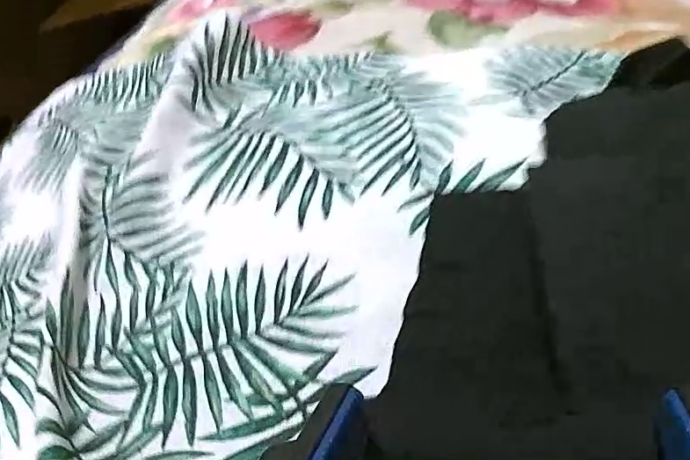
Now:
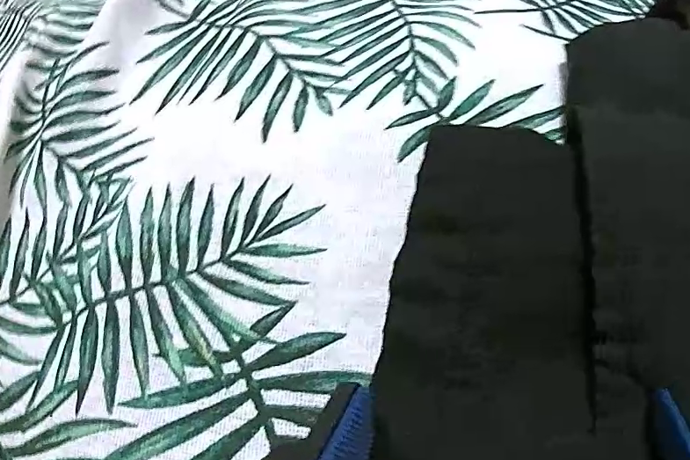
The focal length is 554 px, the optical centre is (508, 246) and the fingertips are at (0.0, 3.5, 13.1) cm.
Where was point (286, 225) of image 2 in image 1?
[326, 292]
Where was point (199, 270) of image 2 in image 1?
[257, 333]
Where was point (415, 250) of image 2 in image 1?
[421, 287]
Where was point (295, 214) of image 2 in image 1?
[332, 283]
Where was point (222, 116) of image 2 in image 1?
[264, 210]
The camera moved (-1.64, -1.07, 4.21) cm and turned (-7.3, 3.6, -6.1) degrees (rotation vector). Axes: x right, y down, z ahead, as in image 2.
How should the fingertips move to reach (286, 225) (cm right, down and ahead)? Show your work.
Match in image 1: (326, 292)
Lens distortion: small
Corrected for the turn = (326, 292) rotated by (7.3, -3.6, 6.1) degrees = (286, 200)
Disparity in y = 200 - 225 = -25 px
Pixels from centre = 200 - 246 = -46 px
Depth = (focal length * move down - pixels from centre * move ahead) / disparity = (554 * (-1.07) - (-46) * 4.21) / (-25) = (-592.78 - (-193.66)) / (-25) = -399.12 / (-25) = 16.0 cm
Right of the camera ≈ -6.8 cm
Down from the camera ≈ -0.6 cm
From the fingertips = (right, down, depth) - fingertips = (-6.8, -0.6, 16.0) - (0.0, 3.5, 13.1) = (-6.8, -4.1, 2.9) cm
Between the fingers? no
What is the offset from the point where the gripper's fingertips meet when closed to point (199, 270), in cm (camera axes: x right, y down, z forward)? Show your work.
Match in image 1: (257, 333)
Lens distortion: large, but it mostly cancels out here
Corrected for the turn = (257, 333) rotated by (7.3, -3.6, 6.1) degrees = (212, 234)
Disparity in y = 234 - 270 = -36 px
Pixels from centre = 234 - 246 = -12 px
Depth = (focal length * move down - pixels from centre * move ahead) / disparity = (554 * (-1.07) - (-12) * 4.21) / (-36) = (-592.78 - (-50.52)) / (-36) = -542.26 / (-36) = 15.1 cm
Right of the camera ≈ -9.5 cm
Down from the camera ≈ 0.7 cm
From the fingertips = (right, down, depth) - fingertips = (-9.5, 0.7, 15.1) - (0.0, 3.5, 13.1) = (-9.5, -2.8, 2.0) cm
Between the fingers? no
